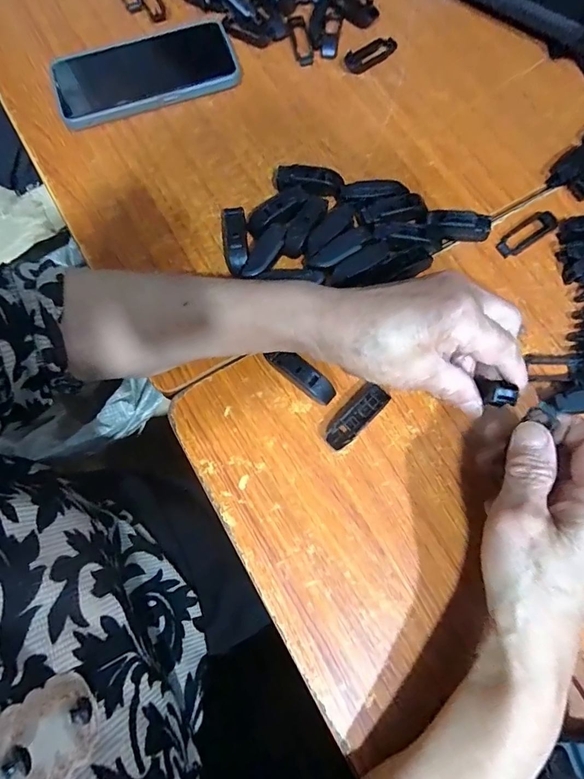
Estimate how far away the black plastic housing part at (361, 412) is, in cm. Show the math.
Opposite edges: (381, 388), (328, 444)
True span across the line of sight ≈ 5.5 cm
Span in pixels = sqrt((381 - 328)^2 + (444 - 388)^2) = 77 px
Focal length ≈ 430 px
Depth = focal length * true span / span in pixels = 430 * 5.5 / 77 = 30.7 cm
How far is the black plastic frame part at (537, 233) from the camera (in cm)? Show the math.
Opposite edges: (498, 252), (553, 215)
True span across the line of sight ≈ 5.4 cm
Span in pixels = sqrt((553 - 498)^2 + (252 - 215)^2) = 66 px
Depth = focal length * true span / span in pixels = 430 * 5.4 / 66 = 35.2 cm
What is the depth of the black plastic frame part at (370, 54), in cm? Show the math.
Opposite edges: (345, 68), (396, 42)
True span across the line of sight ≈ 5.4 cm
Span in pixels = sqrt((396 - 345)^2 + (68 - 42)^2) = 57 px
Depth = focal length * true span / span in pixels = 430 * 5.4 / 57 = 40.7 cm
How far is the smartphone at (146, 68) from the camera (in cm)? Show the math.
Opposite edges: (57, 98), (233, 50)
True span across the line of sight ≈ 16.7 cm
Span in pixels = sqrt((233 - 57)^2 + (98 - 50)^2) = 182 px
Depth = focal length * true span / span in pixels = 430 * 16.7 / 182 = 39.5 cm
